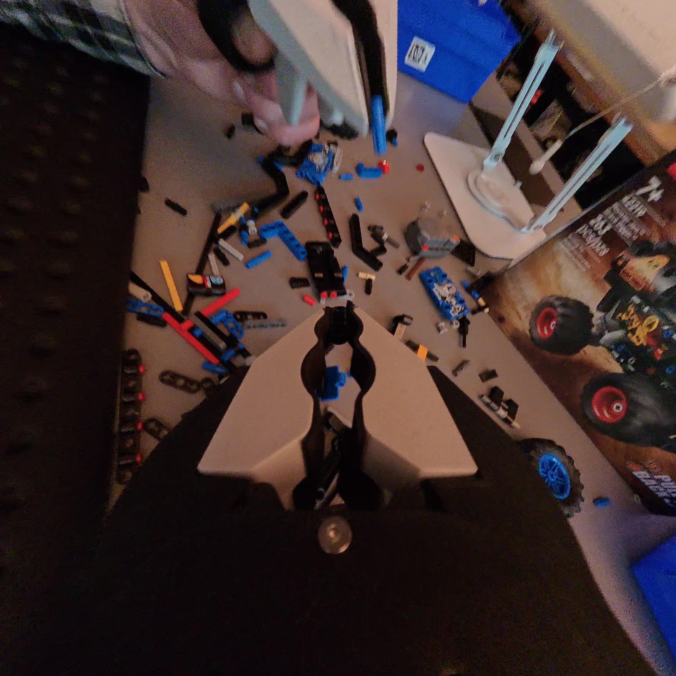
**Question:** Please estimate how far the large printed toy box seen at (603, 329) lies from the long red beam seen at (190, 336). Use centimeters. Answer in a sentence.
**Answer:** The distance from the large printed toy box seen at (603, 329) to the long red beam seen at (190, 336) is 31.7 cm.

**Question:** How far into the scene is the yellow axle seen at (170, 285), counting from the camera? Use centimeters. Answer in a sentence.
**Answer:** The yellow axle seen at (170, 285) has a depth from the camera of 19.0 cm.

**Question:** Please report the distance between the lens and the bench seen at (387, 201). Use centimeters. Answer in a sentence.
**Answer:** The bench seen at (387, 201) lies at roughly 32.6 cm from the camera.

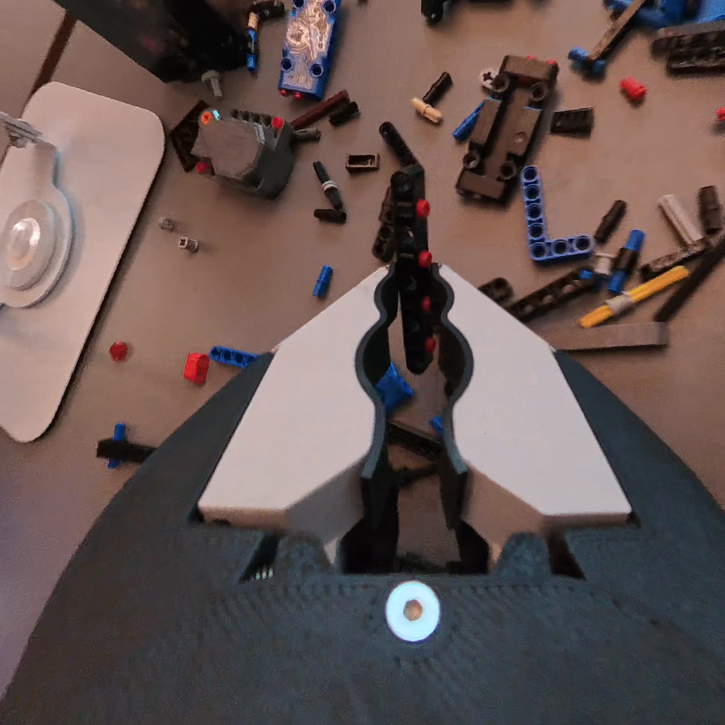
**Question:** Please estimate how far the brown table seen at (237, 300) lies from the grey motor block seen at (243, 148). Use centimeters. Answer in a sentence.
**Answer:** The distance from the brown table seen at (237, 300) to the grey motor block seen at (243, 148) is 7.7 cm.

**Question:** How far into the scene is the blue L-shaped beam seen at (541, 223), counting from the camera? Use centimeters. Answer in a sentence.
**Answer:** The blue L-shaped beam seen at (541, 223) has a depth from the camera of 15.3 cm.

**Question:** Please report the distance between the lens and the spot at (216, 307). Use centimeters. Answer in a sentence.
**Answer:** The spot at (216, 307) lies at roughly 24.3 cm from the camera.

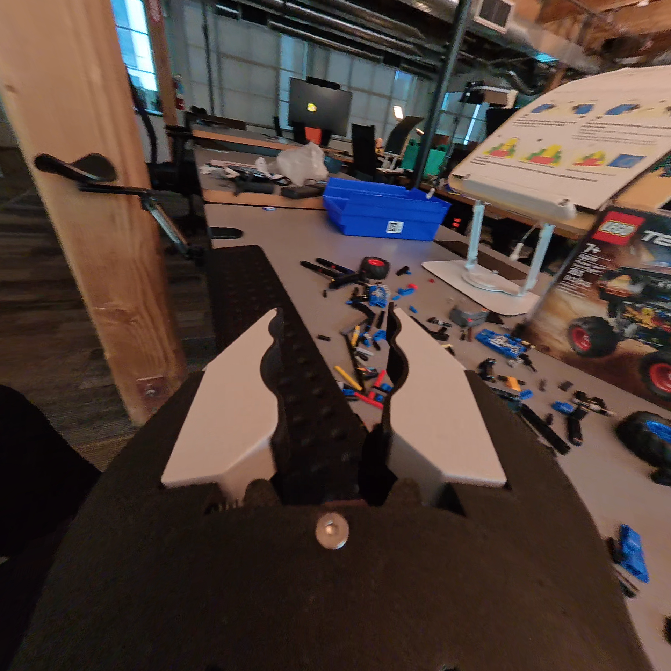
**Question:** Please estimate how far the wooden post seen at (83, 203) lies from the toy set box seen at (617, 308). Use centimeters. Answer in a sentence.
**Answer:** The distance from the wooden post seen at (83, 203) to the toy set box seen at (617, 308) is 94.7 cm.

**Question:** How far into the scene is the white stand seen at (502, 195), counting from the camera? Use centimeters. Answer in a sentence.
**Answer:** The white stand seen at (502, 195) has a depth from the camera of 47.1 cm.

**Question:** Please report the distance between the lens and the red-hubbed wheel seen at (375, 268). Use centimeters. Answer in a sentence.
**Answer:** The red-hubbed wheel seen at (375, 268) lies at roughly 51.1 cm from the camera.

